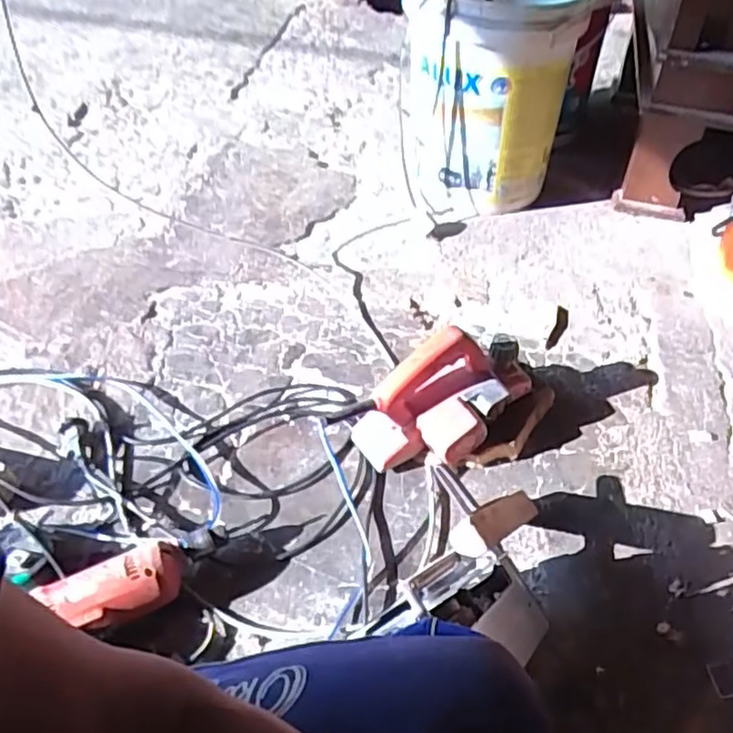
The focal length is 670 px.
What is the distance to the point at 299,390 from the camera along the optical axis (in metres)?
1.00

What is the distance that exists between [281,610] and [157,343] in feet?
1.64

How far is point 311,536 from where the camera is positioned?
2.730 ft

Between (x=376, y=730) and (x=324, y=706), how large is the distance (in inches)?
1.38

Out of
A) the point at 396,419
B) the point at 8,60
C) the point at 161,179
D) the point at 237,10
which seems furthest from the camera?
the point at 237,10

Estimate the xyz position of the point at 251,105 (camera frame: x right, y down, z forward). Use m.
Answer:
(-0.239, -0.566, 1.658)

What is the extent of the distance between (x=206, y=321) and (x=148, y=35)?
0.99m

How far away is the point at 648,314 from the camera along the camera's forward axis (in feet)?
3.76

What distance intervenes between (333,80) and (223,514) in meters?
1.32

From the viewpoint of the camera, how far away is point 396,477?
888 millimetres

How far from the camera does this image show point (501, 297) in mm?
1178

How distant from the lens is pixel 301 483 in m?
0.89

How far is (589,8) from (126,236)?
88.0 centimetres

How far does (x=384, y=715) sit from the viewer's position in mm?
375

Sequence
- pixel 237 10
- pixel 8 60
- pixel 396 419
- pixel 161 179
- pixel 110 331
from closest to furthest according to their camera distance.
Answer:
pixel 396 419
pixel 110 331
pixel 161 179
pixel 8 60
pixel 237 10

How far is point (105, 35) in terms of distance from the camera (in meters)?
1.82

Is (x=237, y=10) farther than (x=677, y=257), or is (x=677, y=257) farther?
(x=237, y=10)

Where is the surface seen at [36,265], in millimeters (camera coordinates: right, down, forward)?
(-519, -150, 1214)

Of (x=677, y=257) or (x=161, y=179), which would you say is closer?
(x=677, y=257)

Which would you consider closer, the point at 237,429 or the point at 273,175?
the point at 237,429

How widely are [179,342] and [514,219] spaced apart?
2.256ft

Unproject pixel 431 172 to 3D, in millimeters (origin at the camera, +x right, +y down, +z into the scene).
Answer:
(137, -369, 1378)

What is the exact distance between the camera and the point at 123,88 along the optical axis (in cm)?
168.6
